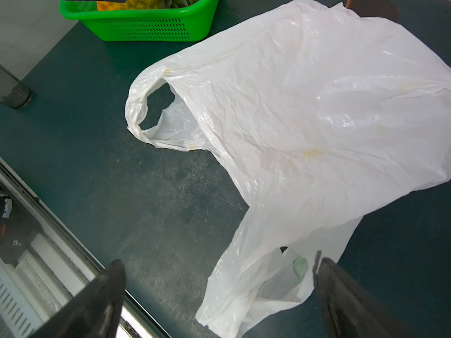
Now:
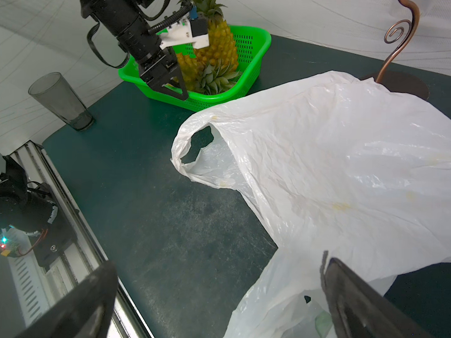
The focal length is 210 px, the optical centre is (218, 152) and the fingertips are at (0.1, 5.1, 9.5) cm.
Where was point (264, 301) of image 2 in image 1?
[238, 264]
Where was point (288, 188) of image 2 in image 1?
[256, 141]
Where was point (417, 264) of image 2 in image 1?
[386, 199]
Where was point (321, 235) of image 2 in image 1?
[291, 187]
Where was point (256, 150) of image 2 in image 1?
[217, 104]
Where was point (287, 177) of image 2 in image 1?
[254, 130]
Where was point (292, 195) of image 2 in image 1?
[261, 148]
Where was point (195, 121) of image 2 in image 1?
[146, 79]
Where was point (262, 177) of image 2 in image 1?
[227, 134]
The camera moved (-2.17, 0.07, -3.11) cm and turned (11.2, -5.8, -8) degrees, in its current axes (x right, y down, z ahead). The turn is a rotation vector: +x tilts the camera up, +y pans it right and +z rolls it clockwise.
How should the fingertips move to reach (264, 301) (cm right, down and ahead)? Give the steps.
In image 1: (238, 264)
Lens distortion: small
Without the rotation = (238, 264) rotated by (-11.2, 5.8, 8) degrees = (243, 329)
Disparity in y = 329 - 301 = 28 px
Pixels from centre = 329 - 152 = 177 px
Depth = (focal length · move down - pixels from centre · move ahead) / disparity = (210 · 0.07 - 177 · (-3.11)) / 28 = (14.7 - (-550.47)) / 28 = 565.17 / 28 = 20.2 cm
Right of the camera ≈ 4.4 cm
Down from the camera ≈ 13.4 cm
From the fingertips = (right, down, depth) - fingertips = (4.4, 13.4, 20.2) - (0.1, 5.1, 9.5) = (4.3, 8.3, 10.7) cm
Is that point where the fingertips would close? no
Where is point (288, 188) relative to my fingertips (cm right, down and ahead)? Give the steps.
In image 1: (256, 141)
Lens distortion: small
Without the rotation = (256, 141) rotated by (-11.2, 5.8, 8) degrees = (277, 190)
Disparity in x = 277 - 288 = -11 px
Pixels from centre = 277 - 218 = 59 px
Depth = (focal length · move right - pixels from centre · move ahead) / disparity = (210 · (-2.17) - 59 · (-3.11)) / (-11) = (-455.7 - (-183.49)) / (-11) = -272.21 / (-11) = 24.7 cm
Right of the camera ≈ 8.2 cm
Down from the camera ≈ 3.9 cm
From the fingertips = (right, down, depth) - fingertips = (8.2, 3.9, 24.7) - (0.1, 5.1, 9.5) = (8.1, -1.2, 15.2) cm
Is that point where the fingertips would close? no
